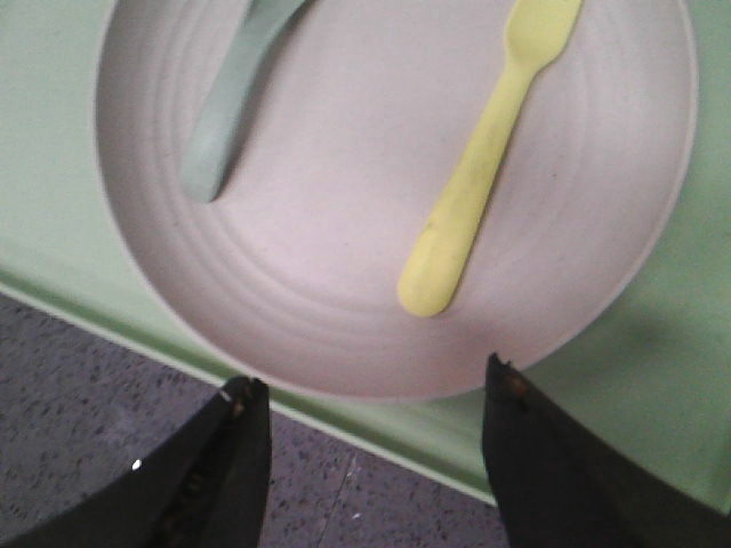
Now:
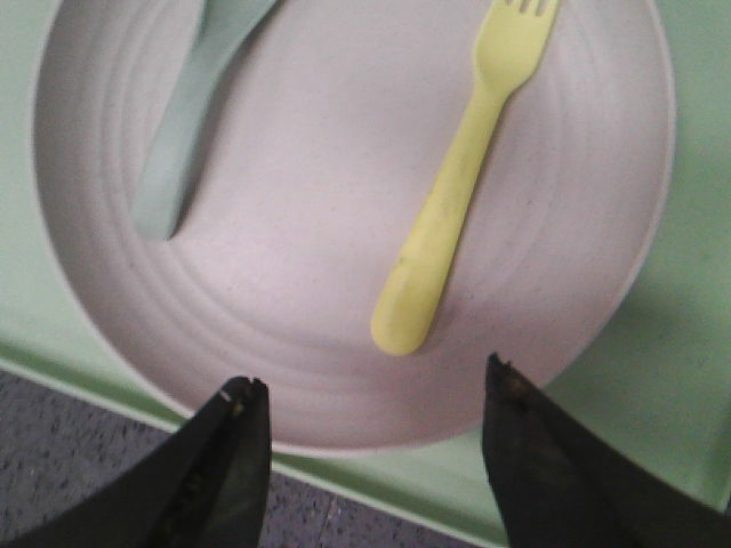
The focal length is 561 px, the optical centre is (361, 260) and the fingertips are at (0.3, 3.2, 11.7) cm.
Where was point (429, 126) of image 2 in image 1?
[460, 100]
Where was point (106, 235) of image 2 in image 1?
[155, 195]
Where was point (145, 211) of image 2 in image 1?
[192, 172]
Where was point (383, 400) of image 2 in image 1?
[406, 355]
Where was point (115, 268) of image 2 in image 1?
[162, 225]
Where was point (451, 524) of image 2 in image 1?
[470, 483]
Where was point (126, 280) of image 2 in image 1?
[171, 236]
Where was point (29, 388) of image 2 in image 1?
[75, 336]
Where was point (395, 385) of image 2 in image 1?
[419, 343]
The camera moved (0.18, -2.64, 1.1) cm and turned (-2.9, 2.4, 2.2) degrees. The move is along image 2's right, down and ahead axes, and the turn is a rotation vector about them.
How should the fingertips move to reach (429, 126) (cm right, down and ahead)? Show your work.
Same point in image 1: (460, 100)
Lens distortion: small
Corrected for the turn = (460, 100) rotated by (2.9, -2.4, -2.2) degrees = (431, 67)
Parallax in y = 67 - 126 = -59 px
Pixels from centre = 67 - 260 = -193 px
Depth = (focal length * move down - pixels from centre * move ahead) / parallax = (561 * (-2.64) - (-193) * 1.1) / (-59) = (-1481.04 - (-212.3)) / (-59) = -1268.74 / (-59) = 21.5 cm
Right of the camera = (x - centre x) * depth / focal length = (429 - 361) * 21.5 / 561 = 2.6 cm
Down from the camera = (y - centre y) * depth / focal length = (126 - 260) * 21.5 / 561 = -5.1 cm
From the fingertips = (right, down, depth) - fingertips = (2.6, -5.1, 21.5) - (0.3, 3.2, 11.7) = (2.3, -8.3, 9.8) cm
Would the fingertips close on that exact spot? no
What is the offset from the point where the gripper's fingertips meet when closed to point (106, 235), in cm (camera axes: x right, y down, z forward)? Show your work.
Same point in image 1: (155, 195)
Lens distortion: small
Corrected for the turn = (155, 195) rotated by (2.9, -2.4, -2.2) degrees = (123, 173)
Parallax in y = 173 - 235 = -62 px
Pixels from centre = 173 - 260 = -87 px
Depth = (focal length * move down - pixels from centre * move ahead) / parallax = (561 * (-2.64) - (-87) * 1.1) / (-62) = (-1481.04 - (-95.7)) / (-62) = -1385.34 / (-62) = 22.3 cm
Right of the camera = (x - centre x) * depth / focal length = (106 - 361) * 22.3 / 561 = -10.1 cm
Down from the camera = (y - centre y) * depth / focal length = (235 - 260) * 22.3 / 561 = -1.0 cm
From the fingertips = (right, down, depth) - fingertips = (-10.1, -1.0, 22.3) - (0.3, 3.2, 11.7) = (-10.4, -4.2, 10.6) cm
Would the fingertips close on that exact spot? no
